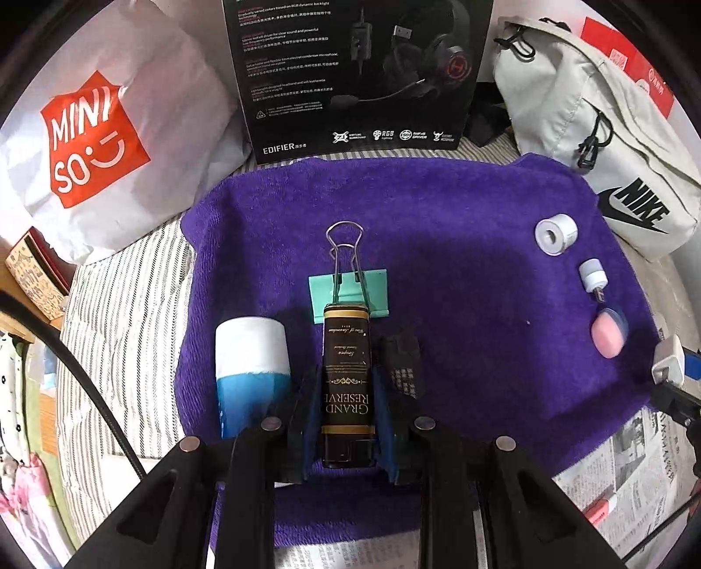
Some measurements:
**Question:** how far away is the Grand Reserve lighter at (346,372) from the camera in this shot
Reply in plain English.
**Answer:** Its depth is about 11.5 cm.

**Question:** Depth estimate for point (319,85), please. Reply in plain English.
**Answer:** 16.0 cm, roughly.

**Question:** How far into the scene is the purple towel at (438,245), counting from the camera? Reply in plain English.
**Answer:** Roughly 17.2 cm.

